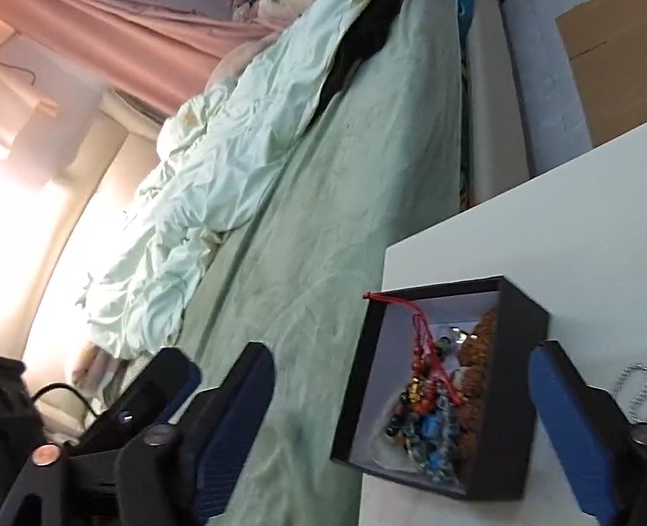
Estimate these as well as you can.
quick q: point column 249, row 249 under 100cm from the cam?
yes
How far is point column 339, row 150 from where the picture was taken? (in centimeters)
roughly 59.0cm
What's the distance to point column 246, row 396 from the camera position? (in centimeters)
roughly 10.1cm
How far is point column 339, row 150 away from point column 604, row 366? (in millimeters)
roughly 478mm
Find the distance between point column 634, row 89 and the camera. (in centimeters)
roughly 66.3cm
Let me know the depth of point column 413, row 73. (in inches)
roughly 21.9in
